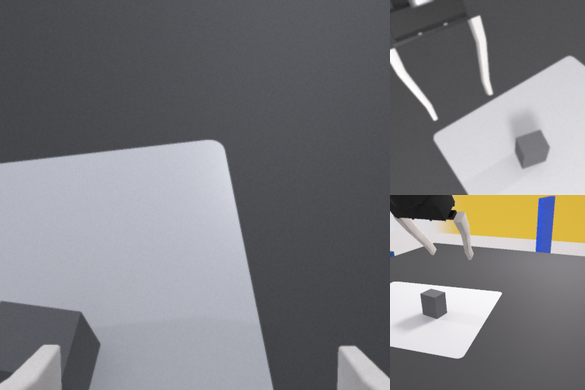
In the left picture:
the block lateral offset from jaws ... Left 9 centimetres.
the block along-axis distance ahead of gripper ... 13 centimetres.
